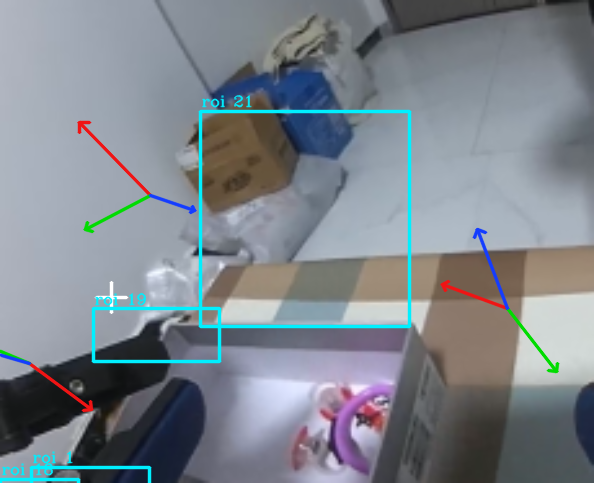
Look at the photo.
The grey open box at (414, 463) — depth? 18.2 cm
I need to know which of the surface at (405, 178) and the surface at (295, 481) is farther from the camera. The surface at (405, 178)
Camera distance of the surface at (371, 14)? 230.3 cm
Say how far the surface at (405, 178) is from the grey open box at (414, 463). 106.9 cm
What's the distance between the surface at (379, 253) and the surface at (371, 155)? 47.4 cm
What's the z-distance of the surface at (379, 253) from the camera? 100.7 cm
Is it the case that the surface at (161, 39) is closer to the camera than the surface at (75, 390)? No
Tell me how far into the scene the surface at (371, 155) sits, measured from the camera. 137.1 cm
